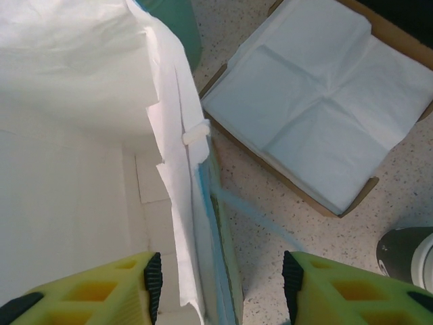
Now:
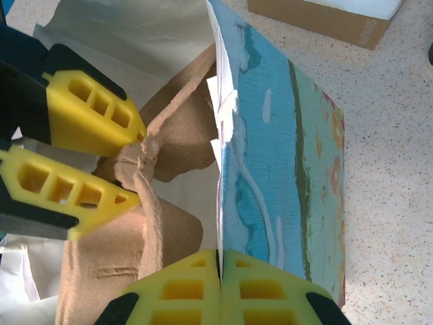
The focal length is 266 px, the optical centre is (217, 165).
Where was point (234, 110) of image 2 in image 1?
moved
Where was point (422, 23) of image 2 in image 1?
[382, 200]
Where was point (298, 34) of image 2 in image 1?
[249, 167]
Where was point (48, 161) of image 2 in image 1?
moved
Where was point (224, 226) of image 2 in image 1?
moved
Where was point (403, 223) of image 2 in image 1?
out of view
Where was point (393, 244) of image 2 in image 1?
out of view
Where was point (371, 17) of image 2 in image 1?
[324, 205]
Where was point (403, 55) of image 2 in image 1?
[353, 233]
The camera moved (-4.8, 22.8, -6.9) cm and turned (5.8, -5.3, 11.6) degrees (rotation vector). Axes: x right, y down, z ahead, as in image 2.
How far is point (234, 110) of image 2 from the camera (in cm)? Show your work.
In image 1: it moved, so can't triangulate
Estimated depth ~ 8.9 cm
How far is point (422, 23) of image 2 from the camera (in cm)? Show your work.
In image 1: (382, 200)
Lens distortion: small
Without the rotation = (382, 200) rotated by (-5.8, 5.3, -11.6) degrees = (427, 191)
Disparity in y = 191 - 23 = 168 px
Pixels from centre = 191 - 165 = 26 px
Depth = (focal length * move down - pixels from centre * move ahead) / disparity = (266 * 22.8 - 26 * (-6.9)) / 168 = (6064.8 - (-179.4)) / 168 = 6244.2 / 168 = 37.2 cm
